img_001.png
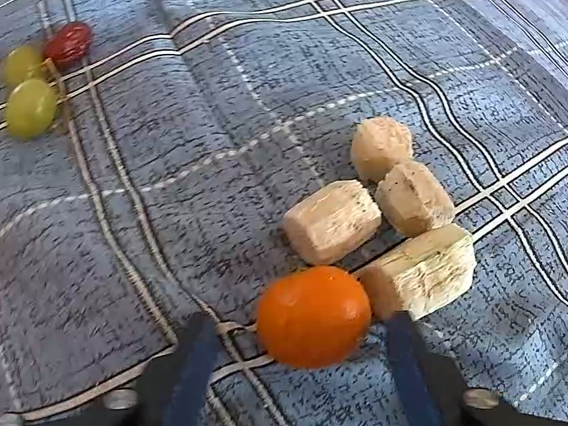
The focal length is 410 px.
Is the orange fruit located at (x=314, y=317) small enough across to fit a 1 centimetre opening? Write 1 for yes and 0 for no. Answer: 0
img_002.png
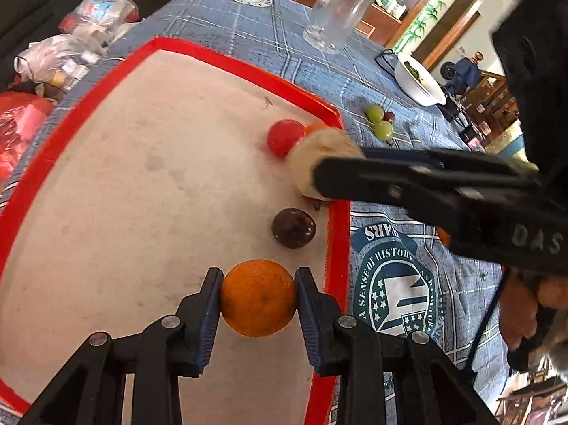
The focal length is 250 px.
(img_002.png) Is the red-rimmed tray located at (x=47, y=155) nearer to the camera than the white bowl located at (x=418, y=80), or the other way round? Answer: The red-rimmed tray
